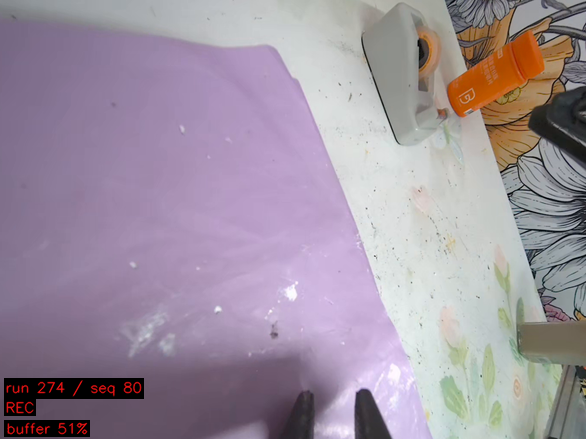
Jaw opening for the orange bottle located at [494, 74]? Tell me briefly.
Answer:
roughly 5.2 cm
